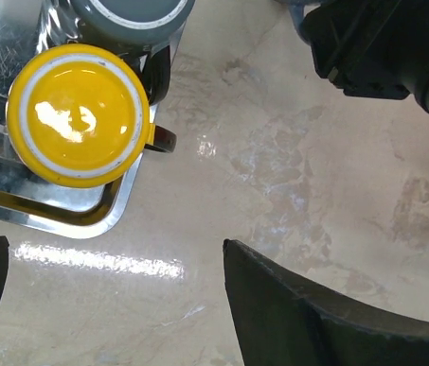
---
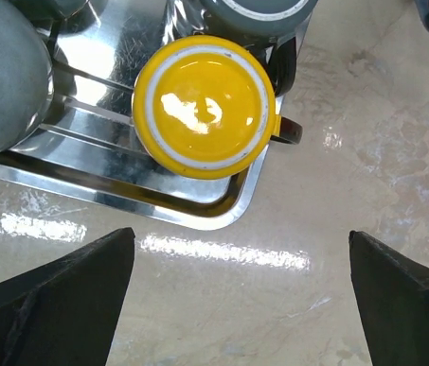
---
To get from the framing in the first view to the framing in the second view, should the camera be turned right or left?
left

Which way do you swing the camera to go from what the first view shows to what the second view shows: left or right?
left

